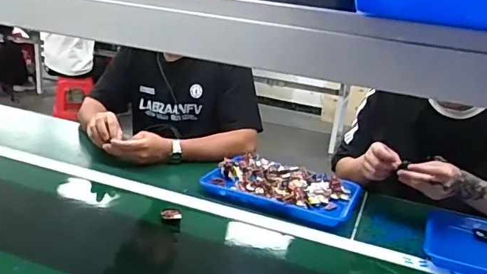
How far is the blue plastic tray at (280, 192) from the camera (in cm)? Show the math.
Opposite edges: (206, 174), (351, 215)
Actual size ≈ 31.9 cm
Apparent size = √((351 − 206)² + (215 − 174)²) = 151 px
Focal length ≈ 470 px
Depth = focal length × actual size / apparent size = 470 × 31.9 / 151 = 99.3 cm
